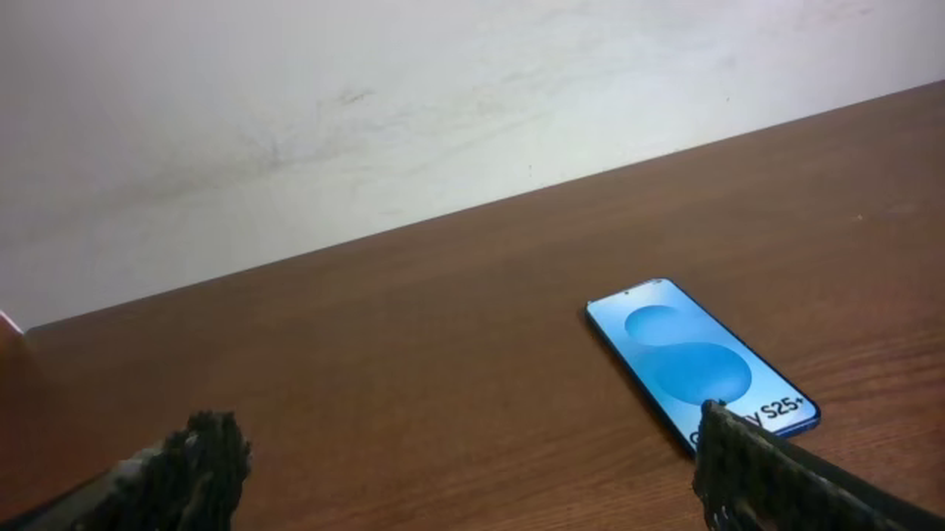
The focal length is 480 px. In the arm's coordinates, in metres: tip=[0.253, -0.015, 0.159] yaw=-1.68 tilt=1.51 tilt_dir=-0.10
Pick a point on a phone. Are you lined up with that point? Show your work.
Phone: at (690, 362)
Spot straight below the gripper: below the image
Error right in the image ≈ 0.109 m
Error up in the image ≈ 0.174 m
Image right, in the arm's axes = (cos(yaw), sin(yaw)) = (cos(-1.68), sin(-1.68)) = (-0.109, -0.994)
Image up, in the arm's axes = (-sin(yaw), cos(yaw)) = (0.994, -0.109)
Move = error right × image right + error up × image up = 0.109 × (-0.109, -0.994) + 0.174 × (0.994, -0.109) = (0.161, -0.127) m
New position = tip + move = (0.253, -0.015) + (0.161, -0.127) = (0.414, -0.142) m
Length of the move = √(0.161² + (-0.127)²) = 0.205 m
Lined up (within 0.02 m)? 0.205 ≥ 0.02, so no
